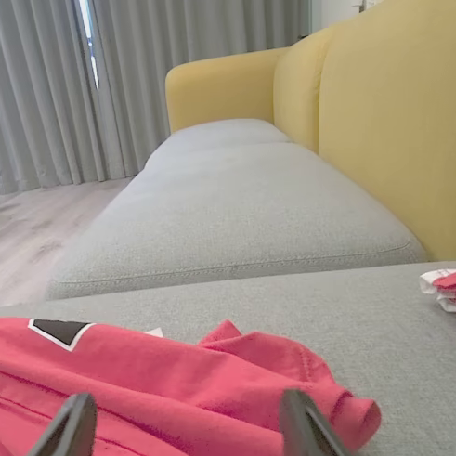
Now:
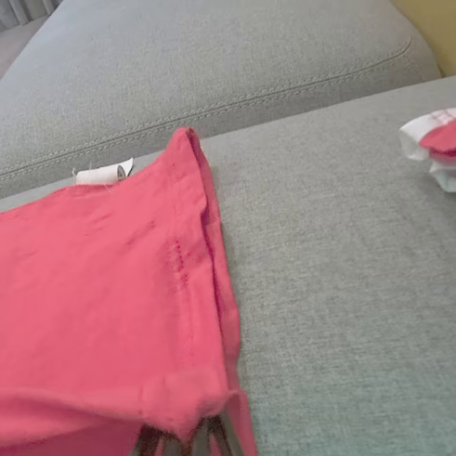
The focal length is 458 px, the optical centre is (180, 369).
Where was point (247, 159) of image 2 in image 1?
[319, 285]
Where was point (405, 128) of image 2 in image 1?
[422, 276]
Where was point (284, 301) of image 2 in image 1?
[361, 349]
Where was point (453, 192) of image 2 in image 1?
[451, 312]
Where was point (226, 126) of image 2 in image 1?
[284, 272]
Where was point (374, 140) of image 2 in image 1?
[400, 285]
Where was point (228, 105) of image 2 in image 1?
[284, 260]
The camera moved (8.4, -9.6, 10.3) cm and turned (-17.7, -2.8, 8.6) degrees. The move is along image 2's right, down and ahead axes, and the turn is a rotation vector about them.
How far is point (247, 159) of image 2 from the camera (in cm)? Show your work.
In image 1: (319, 285)
Lens distortion: small
Without the rotation = (319, 285) rotated by (17.7, 2.8, -8.6) degrees = (335, 96)
Parallax in x = 335 - 247 = 88 px
Pixels from centre = 335 - 180 = 155 px
Depth = (focal length * move right - pixels from centre * move ahead) / parallax = (458 * 8.4 - 155 * 10.3) / 88 = (3847.2 - 1596.5) / 88 = 2250.7 / 88 = 25.6 cm
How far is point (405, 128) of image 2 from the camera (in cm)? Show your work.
In image 1: (422, 276)
Lens distortion: small
Without the rotation = (422, 276) rotated by (17.7, 2.8, -8.6) degrees = (457, 62)
Parallax in y = 62 - 128 = -66 px
Pixels from centre = 62 - 369 = -307 px
Depth = (focal length * move down - pixels from centre * move ahead) / parallax = (458 * (-9.6) - (-307) * 10.3) / (-66) = (-4396.8 - (-3162.1)) / (-66) = -1234.7 / (-66) = 18.7 cm
